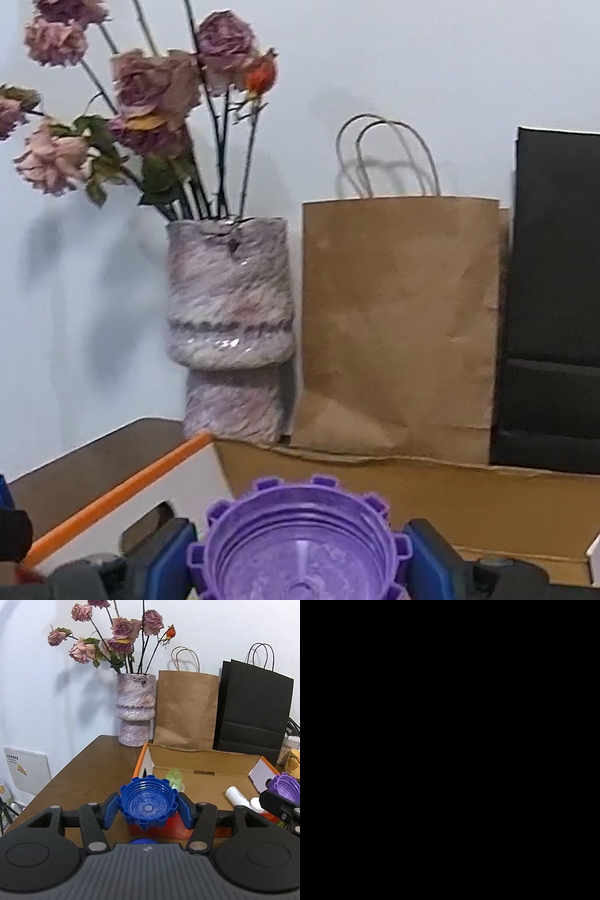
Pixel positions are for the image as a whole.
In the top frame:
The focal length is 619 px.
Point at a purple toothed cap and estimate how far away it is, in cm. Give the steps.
Position in the image: (299, 573)
Edge pixels: (191, 574), (404, 574)
Apparent size = 404 - 191 = 213 px
Actual size: about 4.5 cm
Distance = focal length * actual size / apparent size = 619 * 4.5 / 213 = 13.1 cm
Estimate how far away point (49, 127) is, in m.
0.513
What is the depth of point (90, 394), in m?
0.831
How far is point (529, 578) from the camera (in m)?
0.092
